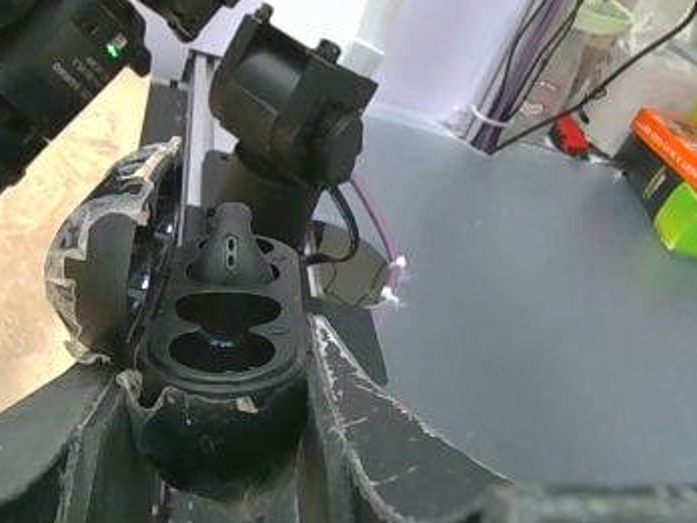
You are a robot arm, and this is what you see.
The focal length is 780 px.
Of the pair pixel column 259, row 87 and pixel column 645, row 181, the one farther out is pixel column 645, row 181.
Relative to the camera, pixel column 211, row 249 sits at a depth of 13.5 cm.
Of pixel column 127, row 61 and pixel column 243, row 251, the more remote from the camera is pixel column 127, row 61.
